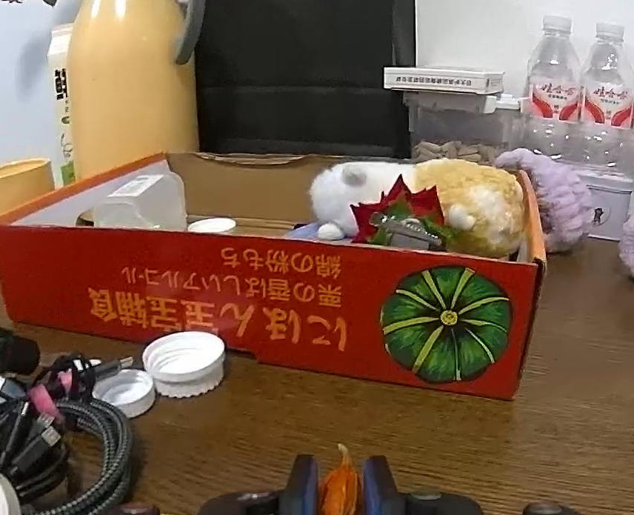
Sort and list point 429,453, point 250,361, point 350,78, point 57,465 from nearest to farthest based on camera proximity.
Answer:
point 57,465
point 429,453
point 250,361
point 350,78

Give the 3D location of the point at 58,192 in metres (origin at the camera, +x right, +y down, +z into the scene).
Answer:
(-0.193, -0.054, 0.382)

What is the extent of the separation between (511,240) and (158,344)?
19.8 centimetres

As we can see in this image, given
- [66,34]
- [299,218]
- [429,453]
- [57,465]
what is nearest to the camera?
[57,465]

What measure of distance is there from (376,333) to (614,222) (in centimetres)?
36.9

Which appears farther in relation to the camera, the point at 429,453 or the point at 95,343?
the point at 95,343

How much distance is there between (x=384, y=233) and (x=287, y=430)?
0.371ft

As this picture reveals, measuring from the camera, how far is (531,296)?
22.6 centimetres

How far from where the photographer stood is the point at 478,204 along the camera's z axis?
29.4 centimetres

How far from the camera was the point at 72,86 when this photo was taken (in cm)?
52.1

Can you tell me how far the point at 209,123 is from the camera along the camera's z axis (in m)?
0.655

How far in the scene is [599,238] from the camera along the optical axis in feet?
1.636

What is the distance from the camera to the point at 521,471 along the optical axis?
20.1cm

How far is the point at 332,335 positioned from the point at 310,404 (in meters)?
0.035

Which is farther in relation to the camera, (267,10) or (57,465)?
(267,10)

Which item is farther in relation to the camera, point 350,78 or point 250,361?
point 350,78

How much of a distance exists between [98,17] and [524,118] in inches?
18.21

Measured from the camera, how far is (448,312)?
24.0 centimetres

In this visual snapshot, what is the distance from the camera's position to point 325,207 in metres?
0.344

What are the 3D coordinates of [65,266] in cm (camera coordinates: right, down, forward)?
(-14.8, 0.1, 30.1)

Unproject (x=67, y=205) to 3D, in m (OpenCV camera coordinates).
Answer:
(-0.189, -0.044, 0.387)

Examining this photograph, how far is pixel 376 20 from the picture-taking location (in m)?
0.535

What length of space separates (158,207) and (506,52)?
44.8 cm
